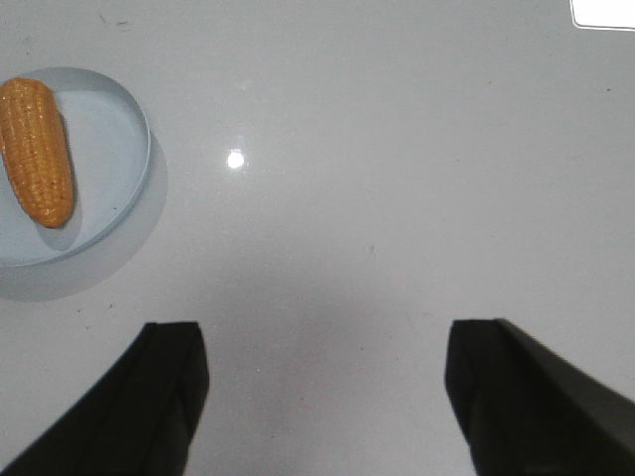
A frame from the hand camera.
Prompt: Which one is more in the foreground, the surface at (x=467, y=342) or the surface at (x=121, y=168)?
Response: surface at (x=467, y=342)

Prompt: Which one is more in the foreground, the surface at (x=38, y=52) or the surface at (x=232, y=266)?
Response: surface at (x=232, y=266)

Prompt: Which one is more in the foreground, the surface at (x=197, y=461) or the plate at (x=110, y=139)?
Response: surface at (x=197, y=461)

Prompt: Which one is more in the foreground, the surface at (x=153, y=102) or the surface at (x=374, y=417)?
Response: surface at (x=374, y=417)

